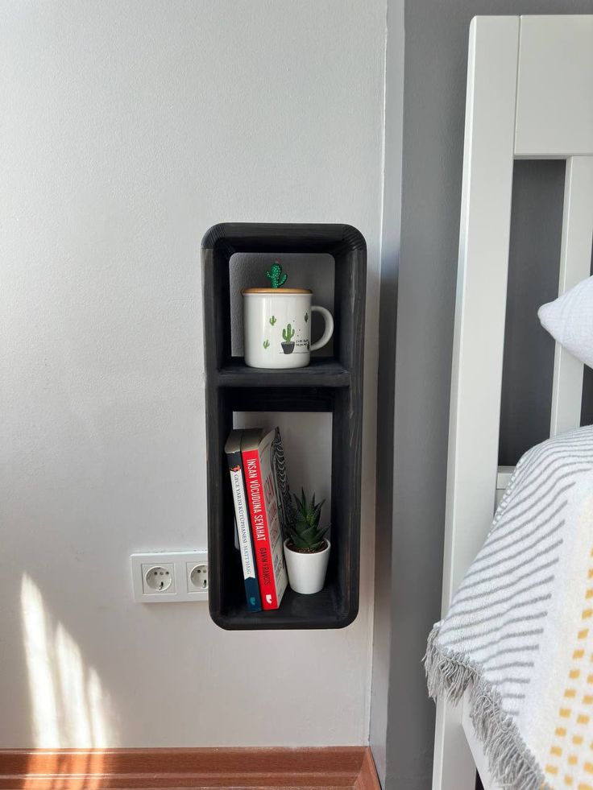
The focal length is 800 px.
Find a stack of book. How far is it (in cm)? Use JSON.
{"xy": [260, 513], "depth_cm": 94.9}
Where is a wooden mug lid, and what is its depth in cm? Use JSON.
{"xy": [276, 291], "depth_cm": 92.2}
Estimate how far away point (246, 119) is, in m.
1.011
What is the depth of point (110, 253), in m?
1.032
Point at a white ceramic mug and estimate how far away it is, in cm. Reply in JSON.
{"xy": [280, 327], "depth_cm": 92.4}
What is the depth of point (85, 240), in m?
1.028
